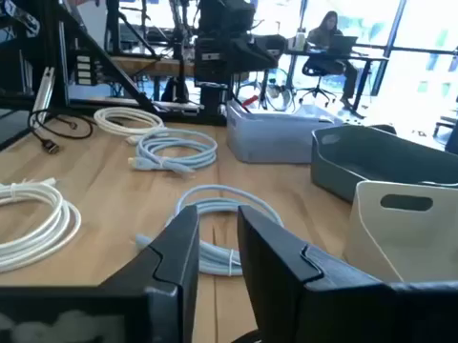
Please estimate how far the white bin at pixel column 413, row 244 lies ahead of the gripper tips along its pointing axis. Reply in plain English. For the fingertips to be even with the white bin at pixel column 413, row 244, the arm must advance 205 millimeters.
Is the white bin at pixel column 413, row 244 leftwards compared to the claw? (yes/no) No.
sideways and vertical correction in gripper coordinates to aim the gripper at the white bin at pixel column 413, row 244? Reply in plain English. The in-plane displacement from the gripper axis to the white bin at pixel column 413, row 244 amounts to 240 millimeters right and 149 millimeters down.
